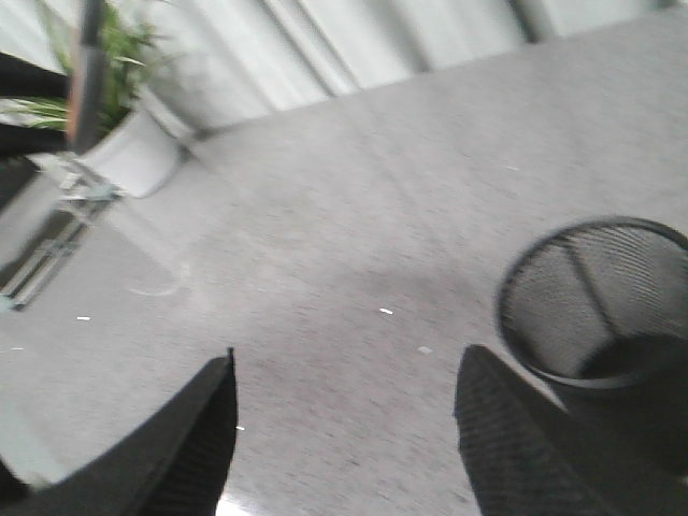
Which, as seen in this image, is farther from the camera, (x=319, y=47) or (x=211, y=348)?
(x=319, y=47)

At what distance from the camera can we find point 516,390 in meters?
0.090

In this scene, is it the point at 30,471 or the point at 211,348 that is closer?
the point at 211,348

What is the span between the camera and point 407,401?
1.221 ft

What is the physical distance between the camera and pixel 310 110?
0.882 metres

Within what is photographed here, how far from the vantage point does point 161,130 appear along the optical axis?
1.086 meters

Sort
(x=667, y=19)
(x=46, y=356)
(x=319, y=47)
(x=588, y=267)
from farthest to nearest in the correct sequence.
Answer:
(x=46, y=356)
(x=319, y=47)
(x=667, y=19)
(x=588, y=267)

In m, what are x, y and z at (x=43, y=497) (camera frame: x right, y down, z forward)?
(-0.038, 0.031, 0.066)

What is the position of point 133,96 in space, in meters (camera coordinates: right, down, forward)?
(-0.419, -0.295, 1.038)

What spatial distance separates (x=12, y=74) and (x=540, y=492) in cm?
34.9

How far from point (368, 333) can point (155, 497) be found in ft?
1.239

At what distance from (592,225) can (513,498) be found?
20.3 centimetres

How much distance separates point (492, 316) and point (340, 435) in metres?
0.141

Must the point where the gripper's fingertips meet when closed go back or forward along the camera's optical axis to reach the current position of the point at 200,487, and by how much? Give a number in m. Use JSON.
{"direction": "back", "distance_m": 0.030}

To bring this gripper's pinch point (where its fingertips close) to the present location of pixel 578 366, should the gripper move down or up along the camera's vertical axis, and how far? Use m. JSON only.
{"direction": "down", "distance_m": 0.039}

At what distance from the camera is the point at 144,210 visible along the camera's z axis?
105.7 centimetres

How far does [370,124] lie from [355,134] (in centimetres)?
2.5

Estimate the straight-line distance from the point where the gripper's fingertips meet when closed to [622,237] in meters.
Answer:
0.193

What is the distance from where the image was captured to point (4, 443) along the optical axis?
713mm

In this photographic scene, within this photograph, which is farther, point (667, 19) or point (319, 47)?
point (319, 47)

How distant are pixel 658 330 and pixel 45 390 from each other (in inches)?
30.27

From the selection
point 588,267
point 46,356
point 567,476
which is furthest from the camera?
point 46,356

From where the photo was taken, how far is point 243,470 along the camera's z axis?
1.382ft

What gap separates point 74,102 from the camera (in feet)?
0.952

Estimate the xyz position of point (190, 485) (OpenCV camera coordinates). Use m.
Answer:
(-0.025, 0.037, 0.083)

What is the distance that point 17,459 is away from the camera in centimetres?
66.2

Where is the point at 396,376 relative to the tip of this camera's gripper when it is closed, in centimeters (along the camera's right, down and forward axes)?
(3.5, 6.5, 27.6)
